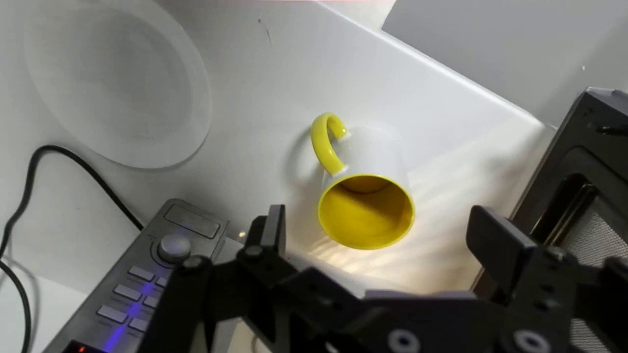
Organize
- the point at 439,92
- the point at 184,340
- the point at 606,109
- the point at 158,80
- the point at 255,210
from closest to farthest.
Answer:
the point at 184,340 → the point at 606,109 → the point at 439,92 → the point at 158,80 → the point at 255,210

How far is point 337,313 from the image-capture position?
8.2 centimetres

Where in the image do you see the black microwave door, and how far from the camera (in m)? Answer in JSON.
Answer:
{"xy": [581, 171], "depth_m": 0.274}

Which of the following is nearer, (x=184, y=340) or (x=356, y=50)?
(x=184, y=340)

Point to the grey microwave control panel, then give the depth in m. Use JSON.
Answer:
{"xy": [146, 274], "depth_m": 0.317}

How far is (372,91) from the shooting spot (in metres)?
0.324

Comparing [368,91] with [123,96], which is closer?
[368,91]

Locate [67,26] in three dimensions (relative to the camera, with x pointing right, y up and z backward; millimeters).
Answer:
(-233, 145, -324)

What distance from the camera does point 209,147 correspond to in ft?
1.251

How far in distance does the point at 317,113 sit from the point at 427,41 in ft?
0.762

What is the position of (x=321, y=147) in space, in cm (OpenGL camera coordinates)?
(1.0, 2.3, -27.4)

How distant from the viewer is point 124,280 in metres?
0.304

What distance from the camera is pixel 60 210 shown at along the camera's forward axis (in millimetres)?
467

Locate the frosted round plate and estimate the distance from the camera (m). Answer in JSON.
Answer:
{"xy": [119, 83], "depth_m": 0.348}

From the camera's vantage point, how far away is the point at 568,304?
0.272ft

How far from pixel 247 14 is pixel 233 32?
0.021 meters

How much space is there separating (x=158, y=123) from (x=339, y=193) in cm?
21.1

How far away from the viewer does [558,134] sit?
1.006 feet

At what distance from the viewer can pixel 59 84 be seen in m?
0.352

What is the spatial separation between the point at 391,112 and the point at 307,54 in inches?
3.92
